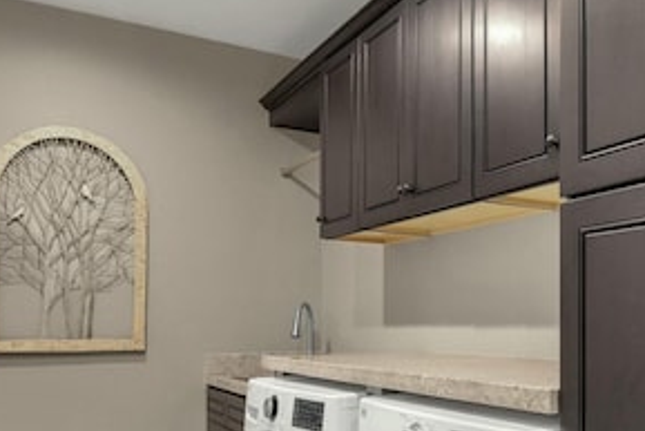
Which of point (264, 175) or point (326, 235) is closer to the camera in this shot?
point (326, 235)

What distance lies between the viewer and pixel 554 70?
5.69 ft

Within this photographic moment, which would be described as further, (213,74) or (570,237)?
(213,74)

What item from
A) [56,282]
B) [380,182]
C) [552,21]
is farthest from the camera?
[56,282]

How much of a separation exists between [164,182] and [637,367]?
2764 millimetres

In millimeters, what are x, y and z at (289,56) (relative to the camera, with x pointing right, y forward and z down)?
(-145, 3775, -802)

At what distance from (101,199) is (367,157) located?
1.33 m

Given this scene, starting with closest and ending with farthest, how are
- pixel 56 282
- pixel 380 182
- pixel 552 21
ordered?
pixel 552 21, pixel 380 182, pixel 56 282

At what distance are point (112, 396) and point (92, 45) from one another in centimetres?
159

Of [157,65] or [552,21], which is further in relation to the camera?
[157,65]

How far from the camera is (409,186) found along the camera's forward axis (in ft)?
7.63

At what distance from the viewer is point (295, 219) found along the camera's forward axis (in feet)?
12.2

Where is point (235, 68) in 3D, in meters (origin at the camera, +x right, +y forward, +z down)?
(-0.41, 3.67, -0.71)

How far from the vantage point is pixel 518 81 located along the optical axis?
185 cm

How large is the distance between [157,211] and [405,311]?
50.0 inches

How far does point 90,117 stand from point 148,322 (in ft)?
3.14

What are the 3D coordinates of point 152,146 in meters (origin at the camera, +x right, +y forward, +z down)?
(-0.77, 3.46, -0.30)

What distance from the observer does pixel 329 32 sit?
344 cm

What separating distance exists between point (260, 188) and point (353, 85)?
3.37 feet

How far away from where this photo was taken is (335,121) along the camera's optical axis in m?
2.94

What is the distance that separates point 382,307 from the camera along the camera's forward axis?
3.27m

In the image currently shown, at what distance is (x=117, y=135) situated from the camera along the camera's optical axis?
3.40 m

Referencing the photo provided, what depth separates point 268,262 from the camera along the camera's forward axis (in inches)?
143
